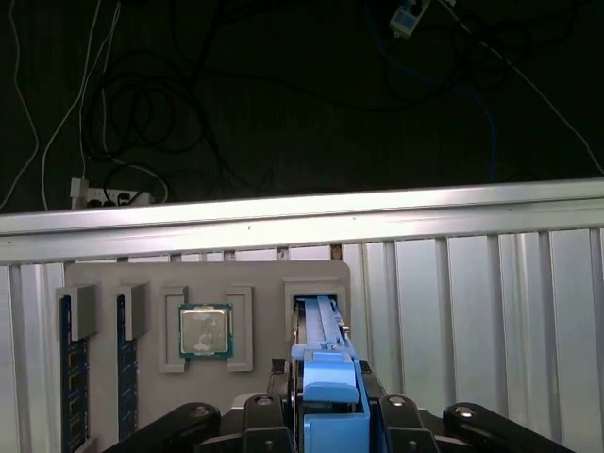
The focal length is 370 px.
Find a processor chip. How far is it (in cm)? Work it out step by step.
Position in the image: (206, 330)
Edge pixels: (178, 331), (232, 331)
Size in the image = 232 − 178 = 54 px
Real size ≈ 3.7 cm
Distance = focal length × real size ÷ size in the image = 370 × 3.7 ÷ 54 = 25.4 cm
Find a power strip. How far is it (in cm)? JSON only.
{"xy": [109, 198], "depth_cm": 108.6}
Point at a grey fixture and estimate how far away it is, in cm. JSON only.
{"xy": [105, 277], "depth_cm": 27.0}
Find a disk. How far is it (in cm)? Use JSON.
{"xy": [320, 326], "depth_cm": 18.8}
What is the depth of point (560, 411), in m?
0.283
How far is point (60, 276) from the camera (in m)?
0.275
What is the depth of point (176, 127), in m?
1.100
